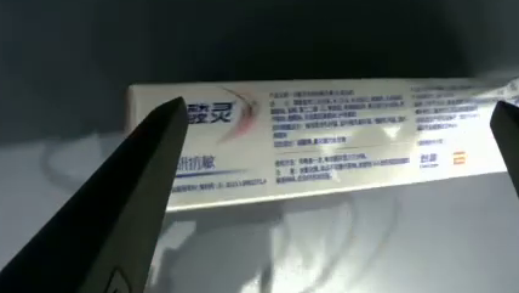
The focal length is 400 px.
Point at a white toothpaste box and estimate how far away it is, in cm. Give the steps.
Position in the image: (290, 140)
Opposite edges: (358, 79), (361, 188)
Span in pixels = √((361 − 358)² + (188 − 79)²) = 109 px
Real span ≈ 4.1 cm
Depth = focal length × real span / span in pixels = 400 × 4.1 / 109 = 15.0 cm
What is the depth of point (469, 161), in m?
0.15
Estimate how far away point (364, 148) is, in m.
0.15
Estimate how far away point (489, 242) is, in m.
0.22
